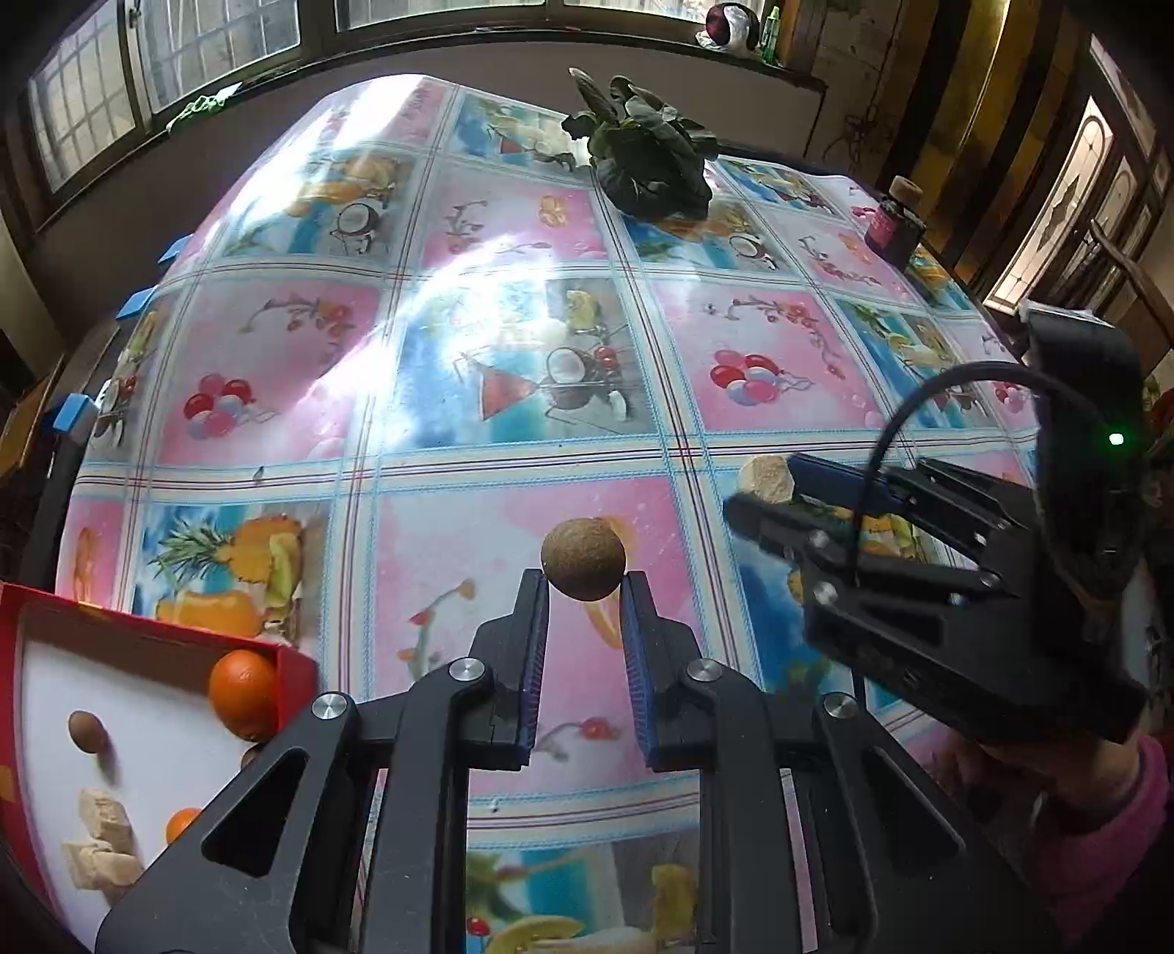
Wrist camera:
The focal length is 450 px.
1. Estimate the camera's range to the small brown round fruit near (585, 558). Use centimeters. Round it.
12 cm.
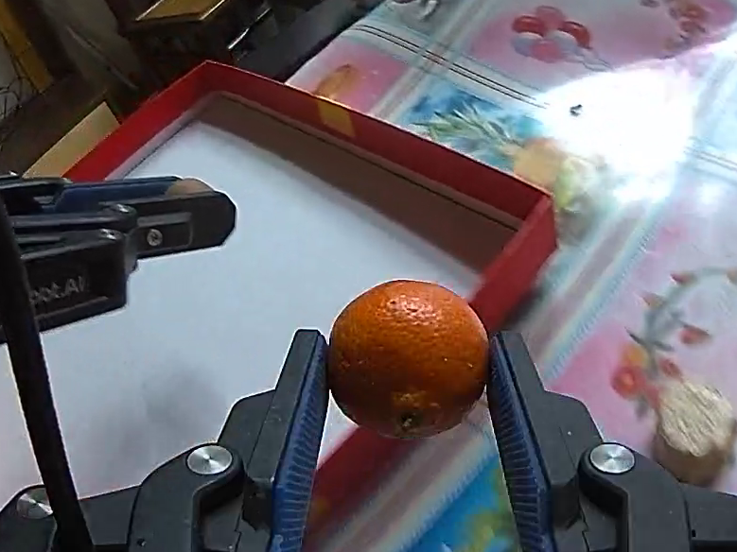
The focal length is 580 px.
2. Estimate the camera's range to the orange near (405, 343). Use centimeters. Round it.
11 cm.
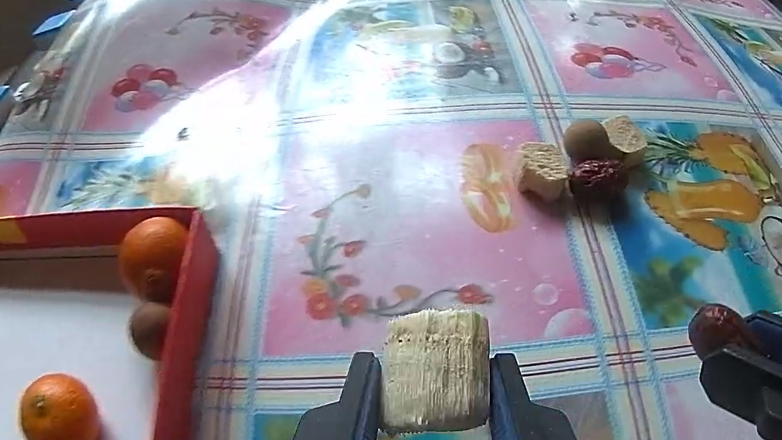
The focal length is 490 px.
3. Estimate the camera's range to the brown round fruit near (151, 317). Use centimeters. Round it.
16 cm.
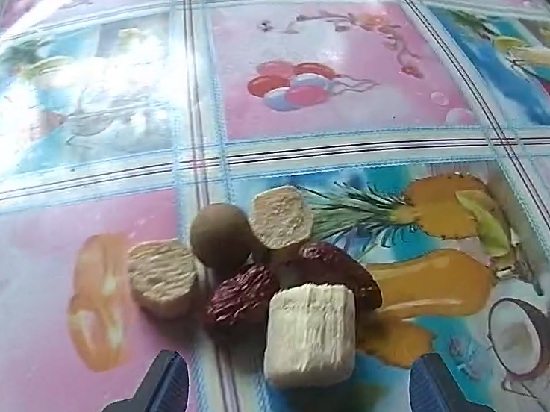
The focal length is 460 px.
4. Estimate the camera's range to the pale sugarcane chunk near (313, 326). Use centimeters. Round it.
13 cm.
